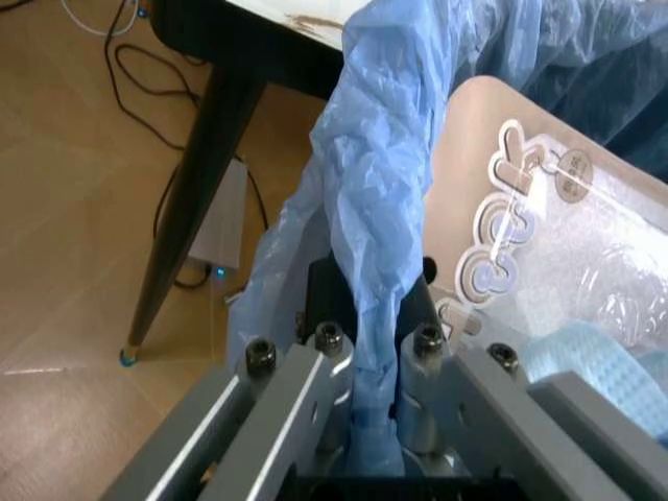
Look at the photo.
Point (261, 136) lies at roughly 108.0 cm from the camera.
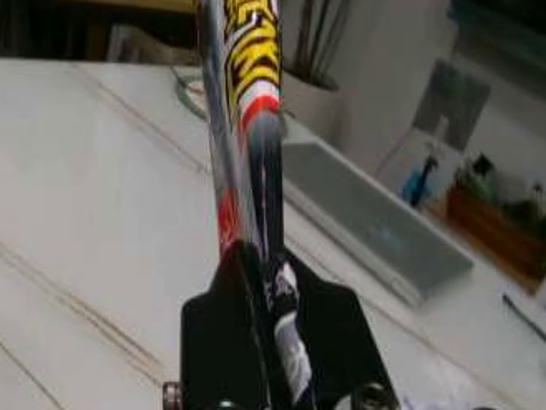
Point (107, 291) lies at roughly 49.7 cm from the camera.
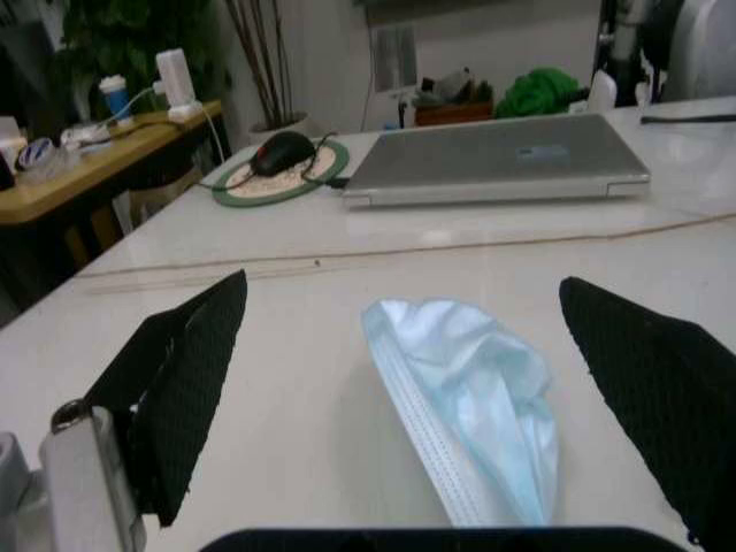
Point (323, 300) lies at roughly 32.0 cm from the camera.
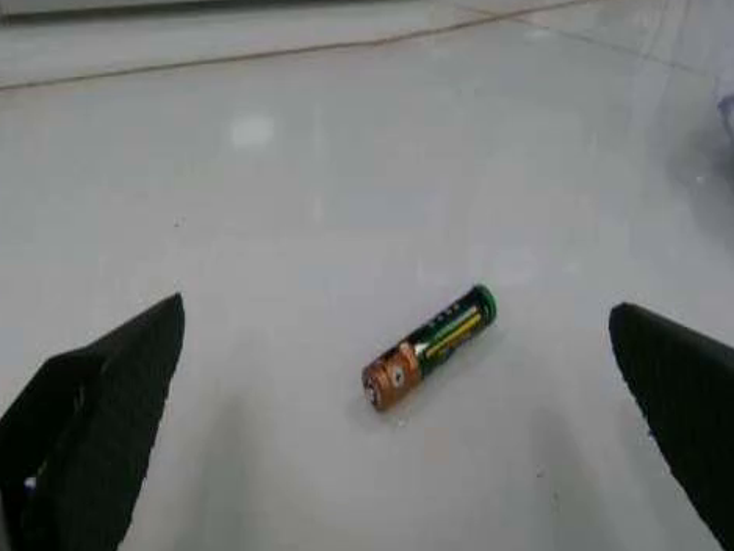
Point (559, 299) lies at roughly 15.9 cm from the camera.
